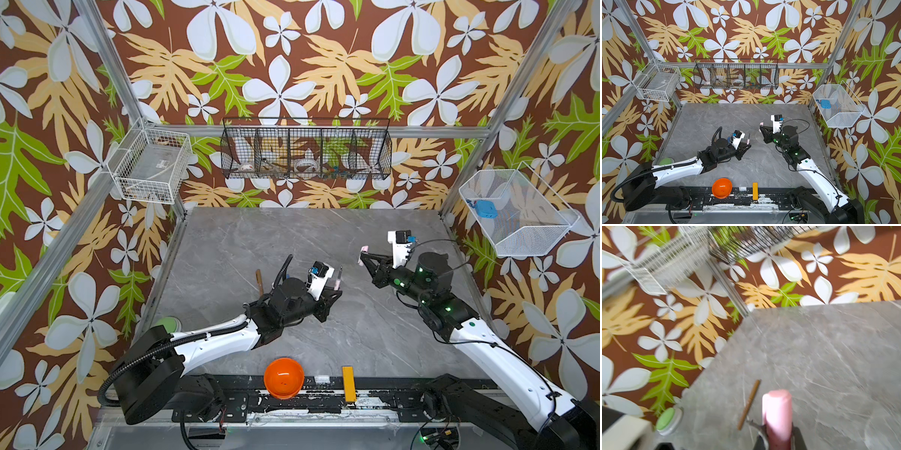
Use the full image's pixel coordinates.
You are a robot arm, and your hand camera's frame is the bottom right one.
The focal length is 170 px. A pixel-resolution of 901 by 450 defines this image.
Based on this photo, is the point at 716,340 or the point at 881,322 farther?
the point at 716,340

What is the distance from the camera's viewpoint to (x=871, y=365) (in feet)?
1.157

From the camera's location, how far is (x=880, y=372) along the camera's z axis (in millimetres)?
332

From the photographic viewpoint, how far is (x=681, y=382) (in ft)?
2.588

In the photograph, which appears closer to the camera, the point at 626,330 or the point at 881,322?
the point at 881,322

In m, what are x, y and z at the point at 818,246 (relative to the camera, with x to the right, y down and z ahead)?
(0.199, -0.249, 0.479)

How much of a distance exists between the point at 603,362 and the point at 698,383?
11.73 inches

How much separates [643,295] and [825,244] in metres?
0.641

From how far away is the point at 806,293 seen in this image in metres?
0.623

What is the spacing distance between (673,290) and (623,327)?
21.1 centimetres

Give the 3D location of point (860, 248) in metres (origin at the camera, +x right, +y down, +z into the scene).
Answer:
(0.284, -0.218, 0.412)

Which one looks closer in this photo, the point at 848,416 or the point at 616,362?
the point at 848,416

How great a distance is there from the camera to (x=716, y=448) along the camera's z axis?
0.458 meters

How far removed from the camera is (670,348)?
2.481ft

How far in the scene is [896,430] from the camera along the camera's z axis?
25.7cm

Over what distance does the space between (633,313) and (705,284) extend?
29.9 cm

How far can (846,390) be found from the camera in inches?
13.82
